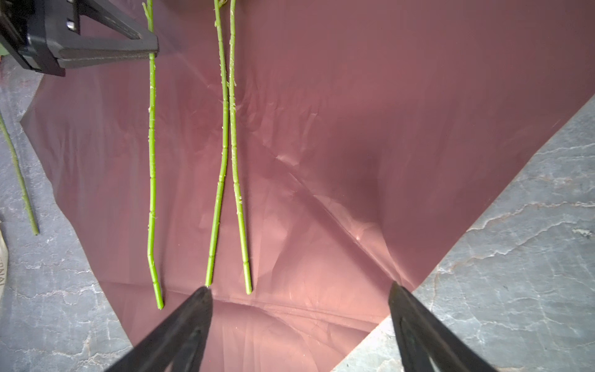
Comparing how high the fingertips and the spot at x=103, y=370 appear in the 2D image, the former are higher.
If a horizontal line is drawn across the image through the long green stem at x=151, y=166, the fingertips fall below it.
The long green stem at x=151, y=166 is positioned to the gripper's left.
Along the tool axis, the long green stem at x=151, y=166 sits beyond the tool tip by 6.9 inches.
